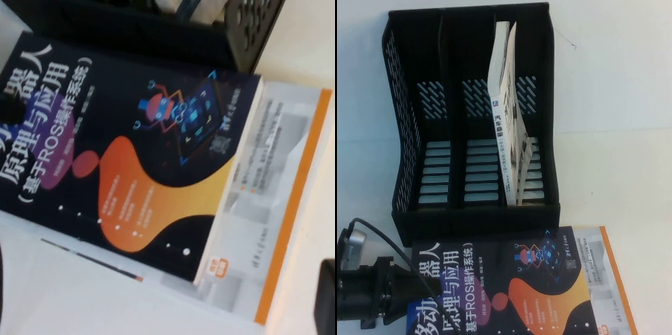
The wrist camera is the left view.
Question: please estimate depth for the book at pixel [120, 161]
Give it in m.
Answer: The depth is 0.356 m.

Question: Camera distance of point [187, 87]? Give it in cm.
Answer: The camera is 35.5 cm from point [187, 87].

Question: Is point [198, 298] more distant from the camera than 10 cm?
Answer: yes

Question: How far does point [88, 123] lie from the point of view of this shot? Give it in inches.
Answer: Somewhere near 14.8 in.

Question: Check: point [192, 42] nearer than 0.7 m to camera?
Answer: yes

